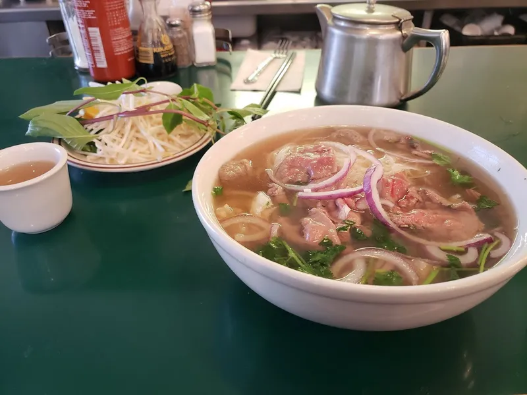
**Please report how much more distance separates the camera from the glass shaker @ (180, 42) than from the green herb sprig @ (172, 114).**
11.0in

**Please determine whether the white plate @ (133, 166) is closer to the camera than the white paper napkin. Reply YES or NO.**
YES

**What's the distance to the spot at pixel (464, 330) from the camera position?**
19.8in

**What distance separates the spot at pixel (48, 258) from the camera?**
22.5in

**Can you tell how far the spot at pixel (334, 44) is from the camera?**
30.8in

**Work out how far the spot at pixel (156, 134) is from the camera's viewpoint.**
28.6in

